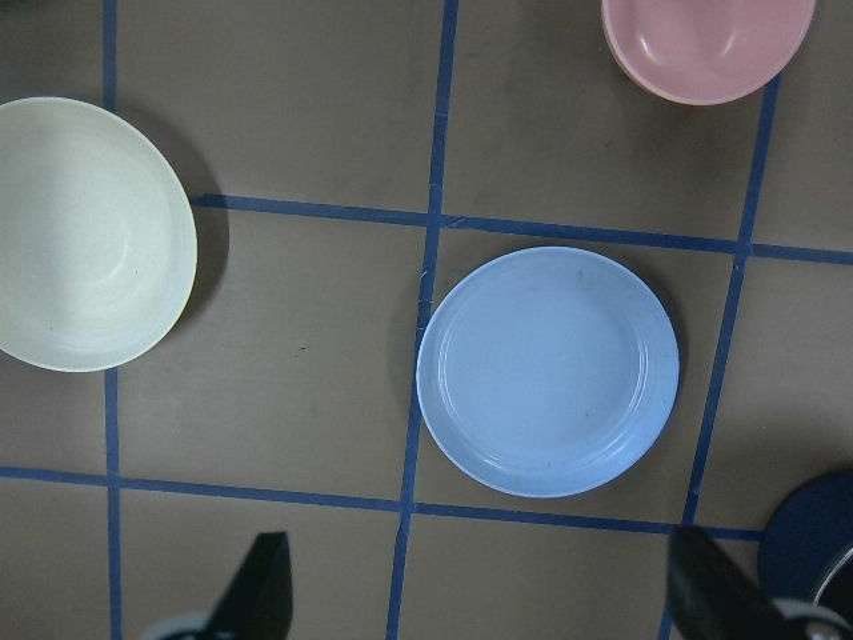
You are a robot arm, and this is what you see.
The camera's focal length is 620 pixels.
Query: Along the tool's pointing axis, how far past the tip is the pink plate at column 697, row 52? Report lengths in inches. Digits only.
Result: 12.0
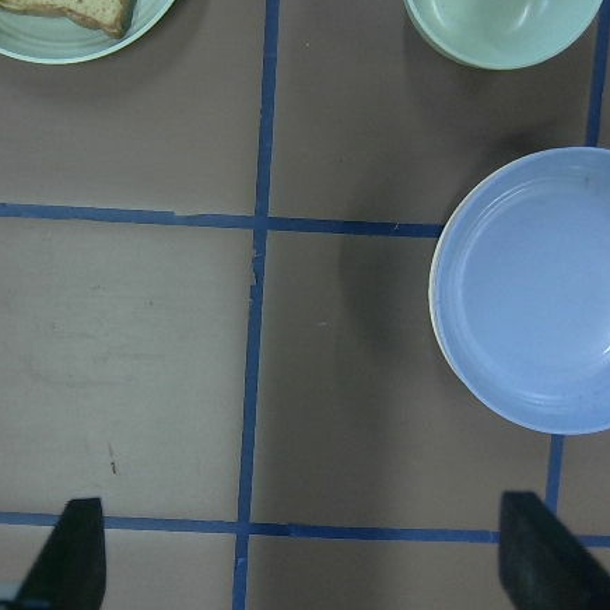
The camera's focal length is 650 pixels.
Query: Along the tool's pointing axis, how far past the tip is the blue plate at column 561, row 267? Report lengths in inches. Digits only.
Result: 13.1
